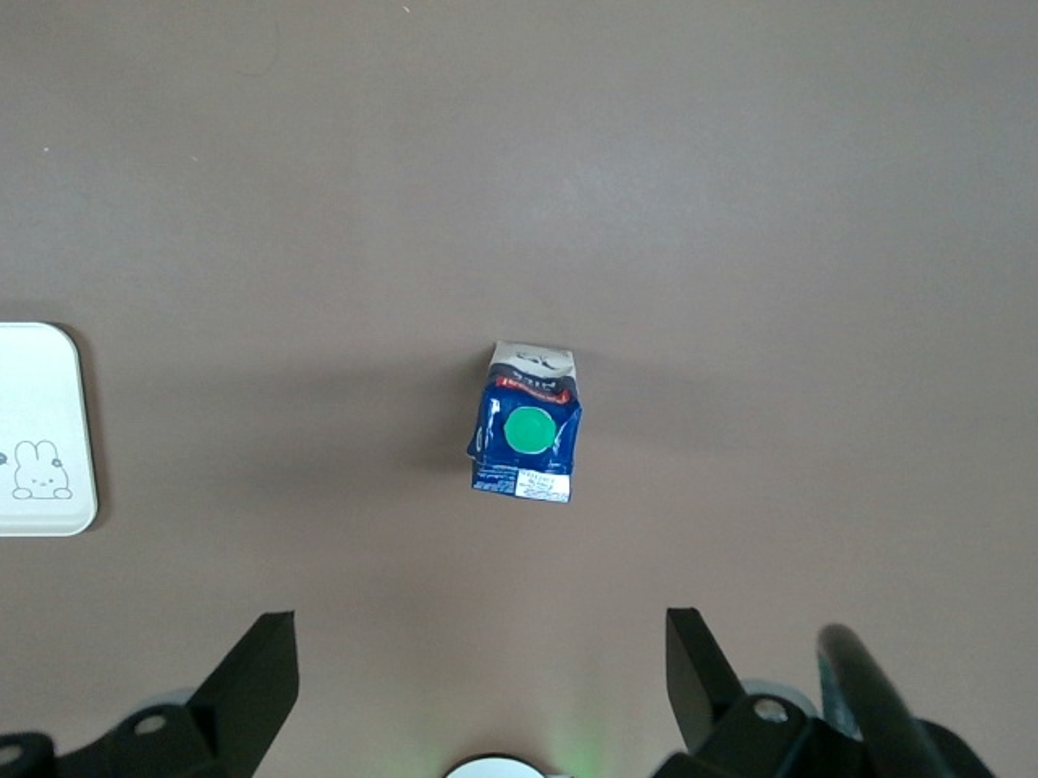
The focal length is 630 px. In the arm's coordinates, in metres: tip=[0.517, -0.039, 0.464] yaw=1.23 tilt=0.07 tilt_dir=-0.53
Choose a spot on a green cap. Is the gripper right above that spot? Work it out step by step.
Green cap: pixel (531, 430)
Going straight down, the gripper lands at: (508, 404)
Offset right in the image ≈ 0.016 m
Offset up in the image ≈ -0.016 m
Image right, in the arm's axes = (cos(yaw), sin(yaw)) = (cos(1.23), sin(1.23)) = (0.334, 0.942)
Image up, in the arm's axes = (-sin(yaw), cos(yaw)) = (-0.942, 0.334)
Move = offset right × image right + offset up × image up = 0.016 × (0.334, 0.942) + (-0.016) × (-0.942, 0.334) = (0.020, 0.010) m
Target = tip + move = (0.517, -0.039) + (0.020, 0.010) = (0.537, -0.029) m
Length of the move = √(0.020² + 0.010²) = 0.022 m
Lined up (within 0.02 m)? 0.022 ≥ 0.02, so no
